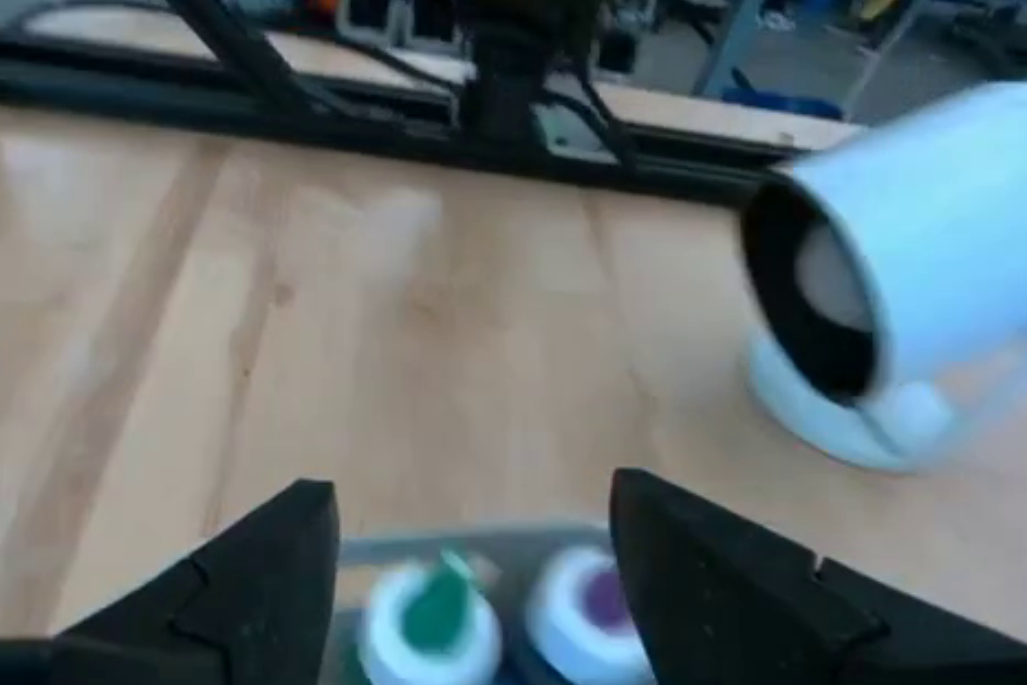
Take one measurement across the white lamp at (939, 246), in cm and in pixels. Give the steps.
True size ≈ 12.6 cm
Endpoints: (892, 126), (1003, 407)
Size in the image = √((1003 − 892)² + (407 − 126)²) = 302 px
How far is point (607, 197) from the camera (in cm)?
47.8
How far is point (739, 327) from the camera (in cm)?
40.0
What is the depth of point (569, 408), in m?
0.337
